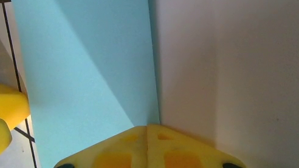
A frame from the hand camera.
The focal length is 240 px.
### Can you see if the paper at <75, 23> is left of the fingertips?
Yes.

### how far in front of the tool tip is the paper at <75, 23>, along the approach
Approx. 3.4 centimeters.

